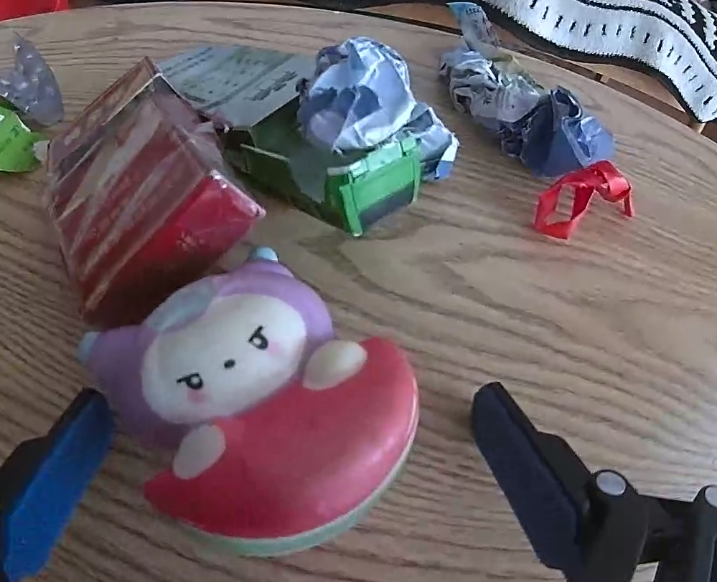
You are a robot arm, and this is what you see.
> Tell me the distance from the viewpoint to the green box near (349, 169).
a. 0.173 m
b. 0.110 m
b
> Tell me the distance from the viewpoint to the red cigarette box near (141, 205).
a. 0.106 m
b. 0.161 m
a
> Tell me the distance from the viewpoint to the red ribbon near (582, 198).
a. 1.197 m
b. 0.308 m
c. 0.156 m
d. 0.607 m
c
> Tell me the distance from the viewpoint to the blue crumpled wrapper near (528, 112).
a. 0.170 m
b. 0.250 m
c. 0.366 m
a
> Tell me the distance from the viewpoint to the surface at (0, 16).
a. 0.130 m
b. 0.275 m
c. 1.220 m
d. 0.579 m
d
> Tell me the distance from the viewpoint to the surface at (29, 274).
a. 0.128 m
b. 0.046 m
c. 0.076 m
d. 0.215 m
a
